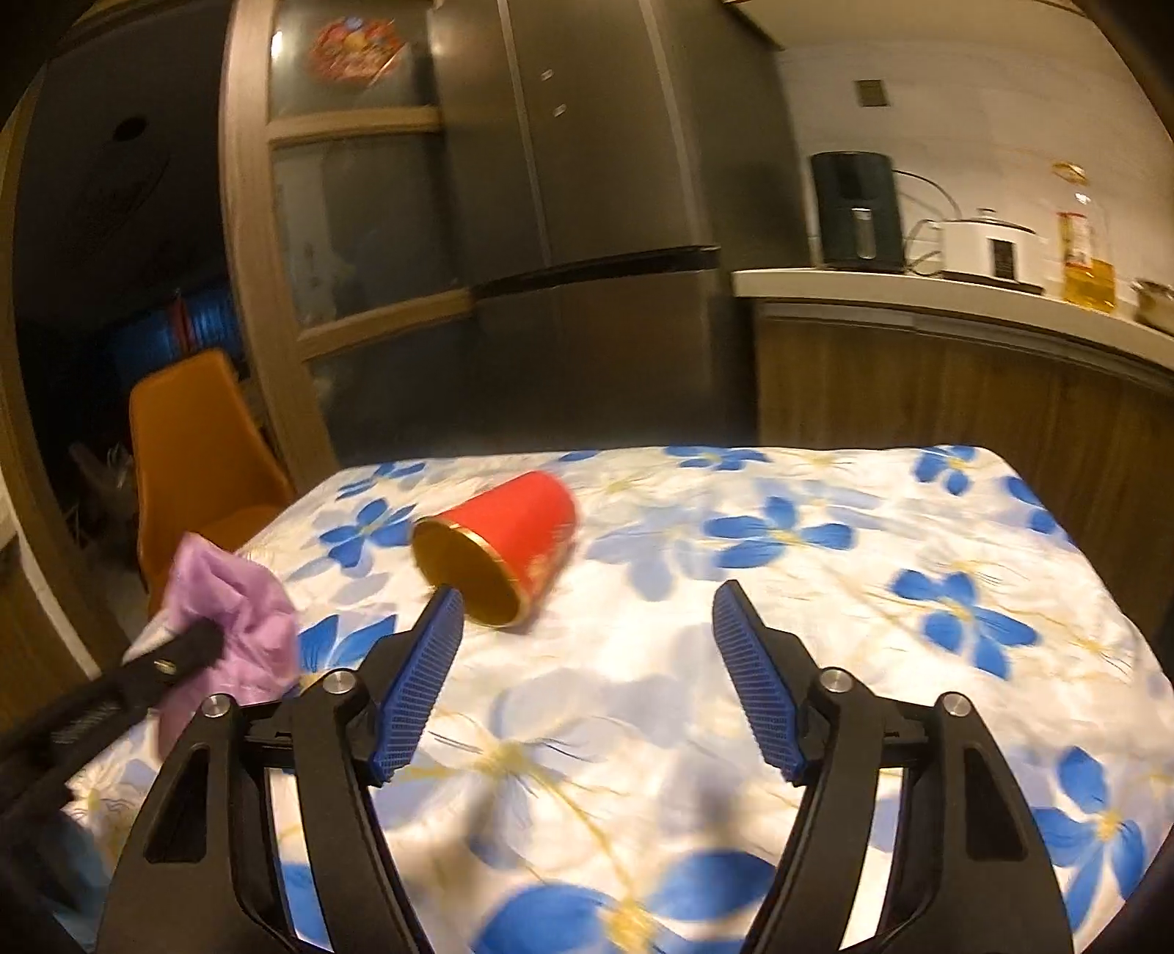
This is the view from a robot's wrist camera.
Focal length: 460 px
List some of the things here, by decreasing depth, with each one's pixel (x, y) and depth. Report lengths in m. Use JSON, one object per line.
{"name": "black air fryer", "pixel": [861, 226], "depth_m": 0.747}
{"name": "stainless steel refrigerator", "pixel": [611, 164], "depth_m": 0.692}
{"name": "red paper cup", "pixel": [503, 546], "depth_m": 0.222}

